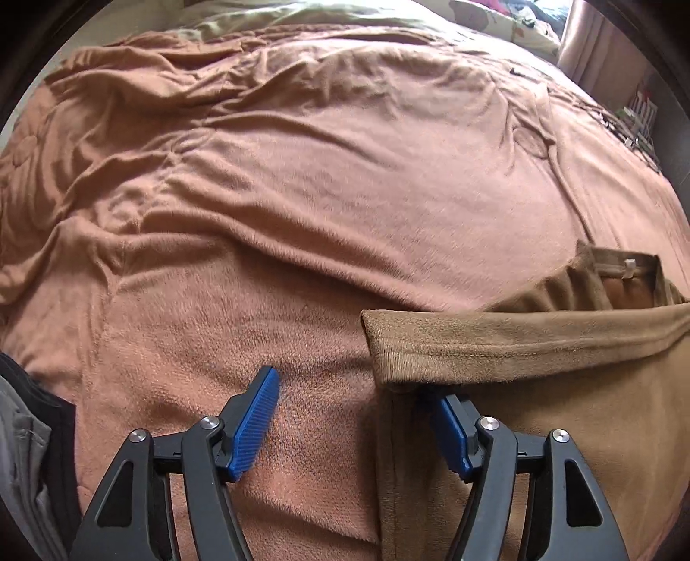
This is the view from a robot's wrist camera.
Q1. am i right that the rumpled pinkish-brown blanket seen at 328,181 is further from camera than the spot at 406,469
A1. Yes.

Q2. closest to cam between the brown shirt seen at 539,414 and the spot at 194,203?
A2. The brown shirt seen at 539,414.

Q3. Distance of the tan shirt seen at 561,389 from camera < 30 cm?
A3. Yes.

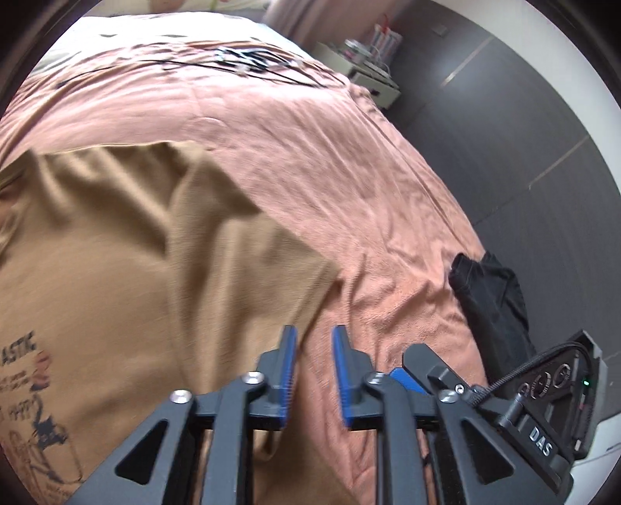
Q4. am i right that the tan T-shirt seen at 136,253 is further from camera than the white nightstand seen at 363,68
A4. No.

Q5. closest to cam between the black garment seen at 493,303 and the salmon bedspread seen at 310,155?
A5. The salmon bedspread.

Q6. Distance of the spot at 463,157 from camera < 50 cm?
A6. No.

